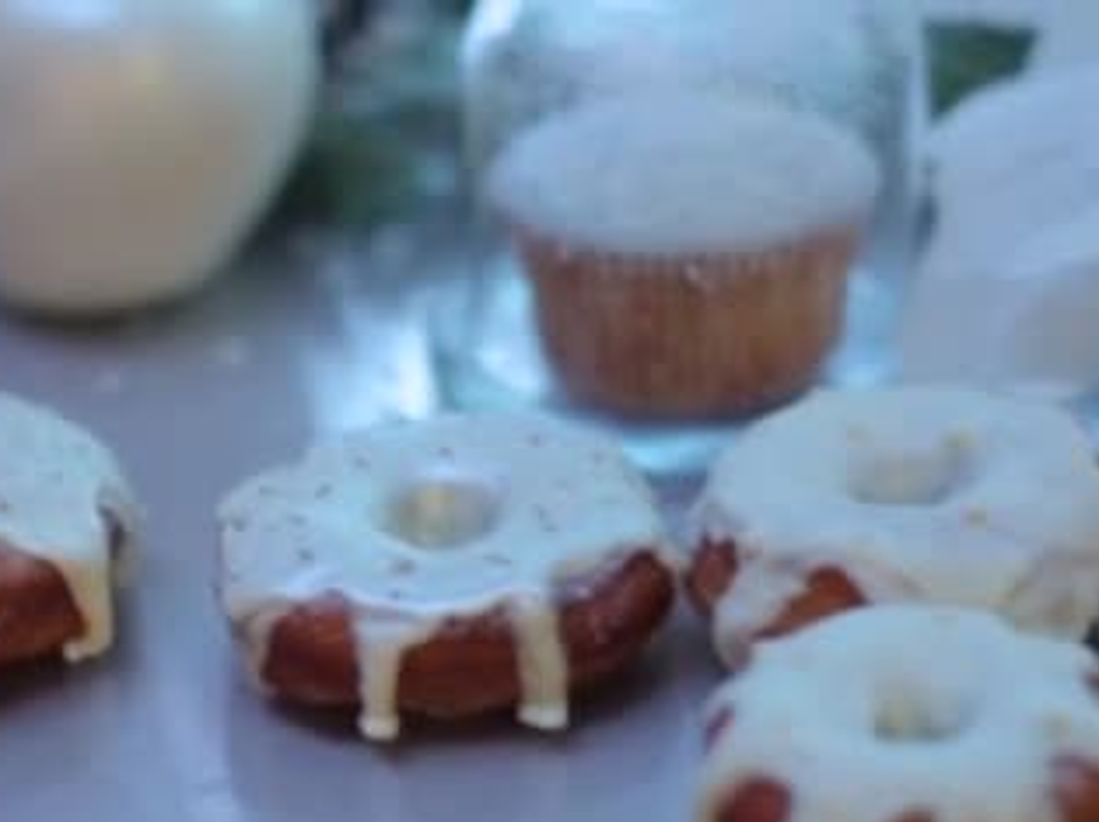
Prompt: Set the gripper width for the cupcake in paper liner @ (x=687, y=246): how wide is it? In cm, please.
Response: Around 6.2cm.

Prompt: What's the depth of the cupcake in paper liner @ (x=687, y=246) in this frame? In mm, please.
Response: Around 874mm.

